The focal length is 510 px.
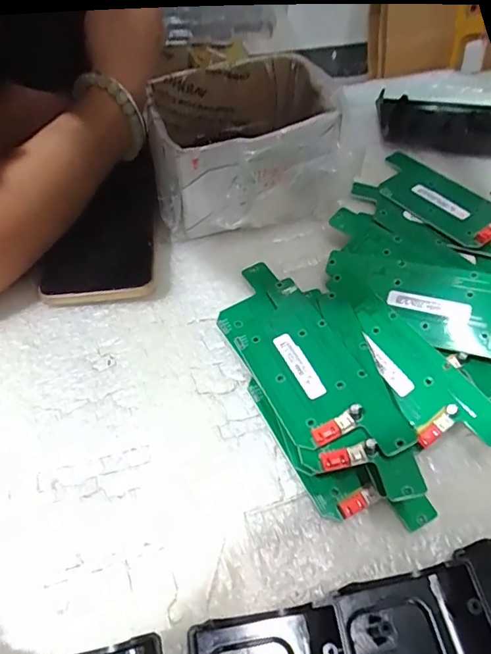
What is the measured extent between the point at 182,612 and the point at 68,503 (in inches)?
3.18

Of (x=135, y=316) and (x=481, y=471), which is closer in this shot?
(x=481, y=471)

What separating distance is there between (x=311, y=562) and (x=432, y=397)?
114mm

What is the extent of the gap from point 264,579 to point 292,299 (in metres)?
0.16

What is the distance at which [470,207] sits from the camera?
0.39 m

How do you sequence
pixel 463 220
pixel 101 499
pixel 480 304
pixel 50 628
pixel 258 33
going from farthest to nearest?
pixel 258 33
pixel 463 220
pixel 480 304
pixel 101 499
pixel 50 628

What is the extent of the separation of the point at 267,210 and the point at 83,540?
9.57 inches

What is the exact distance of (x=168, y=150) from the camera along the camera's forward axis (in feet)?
1.07

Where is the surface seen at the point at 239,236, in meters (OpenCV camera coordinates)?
(-0.005, -0.067, 0.376)

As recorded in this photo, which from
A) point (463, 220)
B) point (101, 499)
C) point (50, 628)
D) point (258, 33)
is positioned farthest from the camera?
point (258, 33)

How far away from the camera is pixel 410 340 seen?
1.013 ft

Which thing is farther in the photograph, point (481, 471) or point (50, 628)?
point (481, 471)

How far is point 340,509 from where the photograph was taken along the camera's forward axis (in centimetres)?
26.3

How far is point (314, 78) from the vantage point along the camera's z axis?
364 millimetres

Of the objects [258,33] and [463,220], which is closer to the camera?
[463,220]

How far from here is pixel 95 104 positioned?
346 millimetres

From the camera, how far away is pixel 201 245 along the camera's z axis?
37.2 centimetres

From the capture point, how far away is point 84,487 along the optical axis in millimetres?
272

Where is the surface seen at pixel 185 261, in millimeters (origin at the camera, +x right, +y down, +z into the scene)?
(-43, -47, 363)

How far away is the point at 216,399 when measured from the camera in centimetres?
30.3

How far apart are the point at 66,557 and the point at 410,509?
17.6 cm

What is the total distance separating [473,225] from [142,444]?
0.28 meters

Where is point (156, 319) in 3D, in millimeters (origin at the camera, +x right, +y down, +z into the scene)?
(-58, -5, 333)
